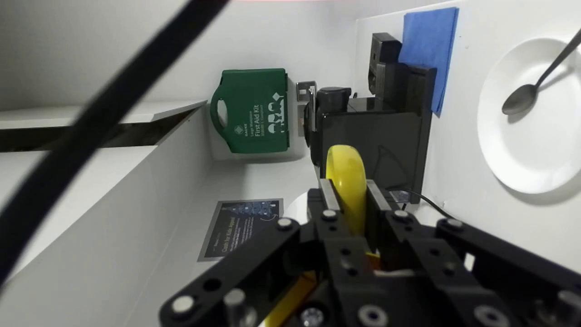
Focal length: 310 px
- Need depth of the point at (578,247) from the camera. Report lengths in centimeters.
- 34.3 cm
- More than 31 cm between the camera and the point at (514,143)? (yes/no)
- yes
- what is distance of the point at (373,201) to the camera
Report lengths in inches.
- 5.7 in
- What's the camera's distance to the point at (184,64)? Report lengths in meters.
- 1.270 m
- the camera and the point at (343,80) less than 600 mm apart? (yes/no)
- no
